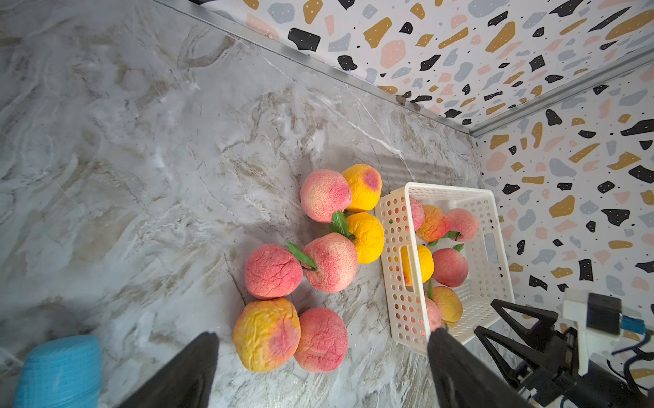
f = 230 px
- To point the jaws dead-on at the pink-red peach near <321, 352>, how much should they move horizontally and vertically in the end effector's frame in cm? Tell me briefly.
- 0.2cm to the left and 15.9cm down in the gripper frame.
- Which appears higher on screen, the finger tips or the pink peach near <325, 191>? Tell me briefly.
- In the picture, the pink peach near <325, 191> appears higher than the finger tips.
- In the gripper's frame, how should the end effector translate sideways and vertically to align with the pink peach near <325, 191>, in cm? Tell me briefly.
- Go 0.4cm to the right and 2.3cm down.
